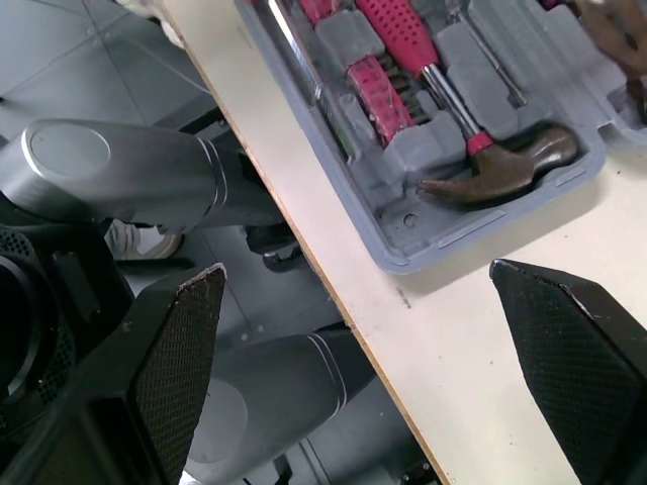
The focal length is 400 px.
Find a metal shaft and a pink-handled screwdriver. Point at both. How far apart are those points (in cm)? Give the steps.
Metal shaft: at (443, 93), depth ≈ 20.2 cm
Pink-handled screwdriver: at (394, 19), depth ≈ 20.7 cm
Offset across the image ≈ 4.7 cm
Depth offset = 20.7 - 20.2 = 0.5 cm
Straight-line distance = sqrt(offset across the image^2 + depth offset^2) = sqrt(4.7^2 + 0.5^2) = 4.7 cm
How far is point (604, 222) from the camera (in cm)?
18.8
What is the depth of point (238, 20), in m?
0.240
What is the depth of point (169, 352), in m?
0.067
